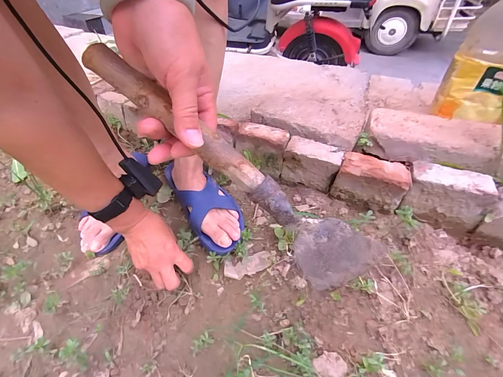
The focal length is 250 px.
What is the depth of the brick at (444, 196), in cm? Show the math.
Edge pixels: (409, 189), (492, 206)
True span ~ 14.9 cm
Span in pixels = sqrt((492 - 409)**2 + (206 - 189)**2) = 85 px
Depth = focal length * true span / span in pixels = 250 * 14.9 / 85 = 43.8 cm
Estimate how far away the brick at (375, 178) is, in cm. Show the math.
Edge pixels: (337, 174), (407, 191)
True span ~ 13.8 cm
Span in pixels = sqrt((407 - 337)**2 + (191 - 174)**2) = 72 px
Depth = focal length * true span / span in pixels = 250 * 13.8 / 72 = 47.9 cm
